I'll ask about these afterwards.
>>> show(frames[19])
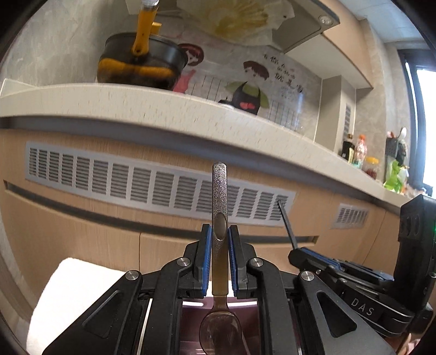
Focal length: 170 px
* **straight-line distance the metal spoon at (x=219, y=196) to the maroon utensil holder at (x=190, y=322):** 14.9 cm
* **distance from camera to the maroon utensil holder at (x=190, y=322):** 14.0 cm
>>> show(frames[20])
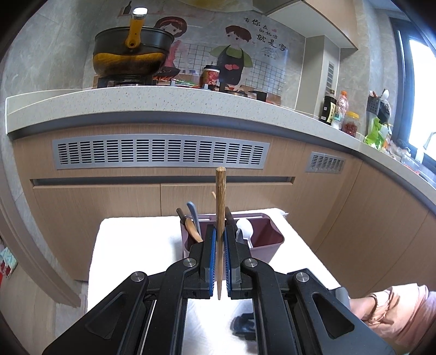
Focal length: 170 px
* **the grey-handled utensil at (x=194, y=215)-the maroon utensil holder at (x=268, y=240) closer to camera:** The grey-handled utensil
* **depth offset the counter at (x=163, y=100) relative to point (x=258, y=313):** 24.6 cm
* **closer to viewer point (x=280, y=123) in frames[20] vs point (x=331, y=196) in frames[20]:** Point (x=280, y=123) in frames[20]
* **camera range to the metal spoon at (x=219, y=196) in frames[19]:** 13.3 cm
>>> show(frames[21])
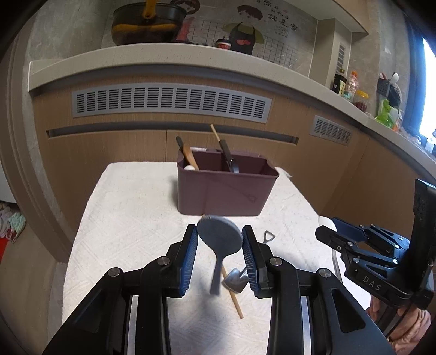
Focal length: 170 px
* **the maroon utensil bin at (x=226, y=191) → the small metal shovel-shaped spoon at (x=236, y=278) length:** 15.0 cm
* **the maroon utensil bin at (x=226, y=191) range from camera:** 30.0 cm
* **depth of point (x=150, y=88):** 35.4 cm
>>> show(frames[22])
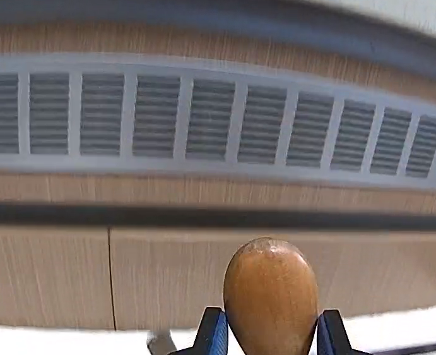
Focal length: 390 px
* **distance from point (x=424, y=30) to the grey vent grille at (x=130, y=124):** 22.0 cm
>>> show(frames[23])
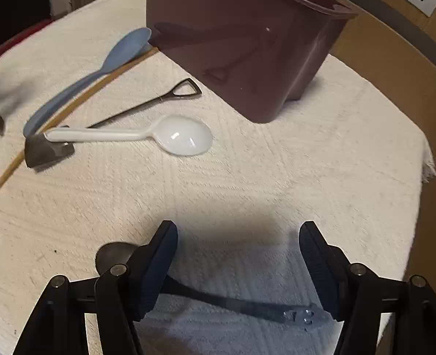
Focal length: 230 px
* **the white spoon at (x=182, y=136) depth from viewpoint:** 15.0 cm
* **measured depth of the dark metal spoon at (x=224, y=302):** 11.0 cm
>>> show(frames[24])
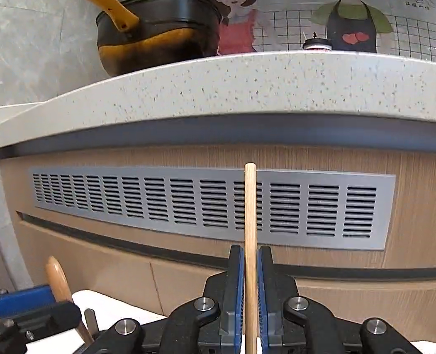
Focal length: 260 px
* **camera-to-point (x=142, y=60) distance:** 48.0 cm
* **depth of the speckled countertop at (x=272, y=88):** 20.2 cm
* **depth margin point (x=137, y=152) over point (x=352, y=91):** 11.9 cm
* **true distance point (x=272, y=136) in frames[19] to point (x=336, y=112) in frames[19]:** 92.7 cm
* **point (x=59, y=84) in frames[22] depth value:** 24.1 cm
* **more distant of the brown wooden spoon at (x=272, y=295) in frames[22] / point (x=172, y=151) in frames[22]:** Point (x=172, y=151) in frames[22]
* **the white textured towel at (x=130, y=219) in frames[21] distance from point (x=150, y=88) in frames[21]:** 31.9 cm
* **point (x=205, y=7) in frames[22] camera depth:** 23.9 cm
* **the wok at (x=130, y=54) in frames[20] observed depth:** 33.9 cm
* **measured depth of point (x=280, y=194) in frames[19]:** 31.5 cm
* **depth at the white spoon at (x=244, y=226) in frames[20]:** 32.3 cm
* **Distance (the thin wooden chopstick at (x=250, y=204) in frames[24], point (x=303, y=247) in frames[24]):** 15.0 cm
